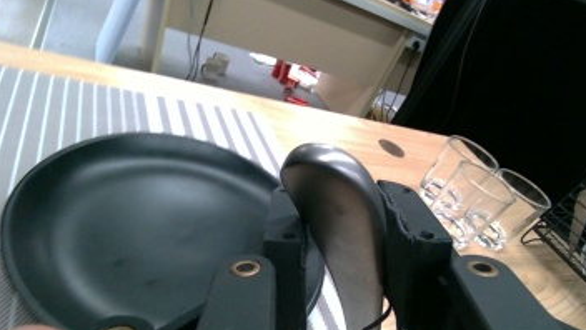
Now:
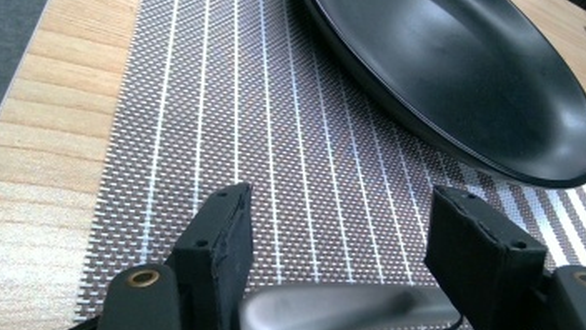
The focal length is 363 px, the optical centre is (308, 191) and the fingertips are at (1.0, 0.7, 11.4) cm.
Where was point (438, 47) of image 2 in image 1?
[185, 236]
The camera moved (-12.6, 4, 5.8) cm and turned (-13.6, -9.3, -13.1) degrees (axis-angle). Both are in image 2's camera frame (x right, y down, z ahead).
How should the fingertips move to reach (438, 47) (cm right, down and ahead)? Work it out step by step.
Match in image 1: (185, 236)
Lens distortion: small
Corrected for the turn = (185, 236) rotated by (13.6, 9.3, 13.1) degrees = (250, 128)
Disparity in x = 250 - 438 = -188 px
Pixels from centre = 250 - 308 = -58 px
Depth = (focal length * move right - pixels from centre * move ahead) / disparity = (363 * (-12.6) - (-58) * 5.8) / (-188) = (-4573.8 - (-336.4)) / (-188) = -4237.4 / (-188) = 22.5 cm
Right of the camera = (x - centre x) * depth / focal length = (438 - 308) * 22.5 / 363 = 8.1 cm
Down from the camera = (y - centre y) * depth / focal length = (47 - 191) * 22.5 / 363 = -8.9 cm
From the fingertips = (right, down, depth) - fingertips = (8.1, -8.9, 22.5) - (1.0, 0.7, 11.4) = (7.1, -9.6, 11.1) cm
Would the fingertips close on that exact spot? no
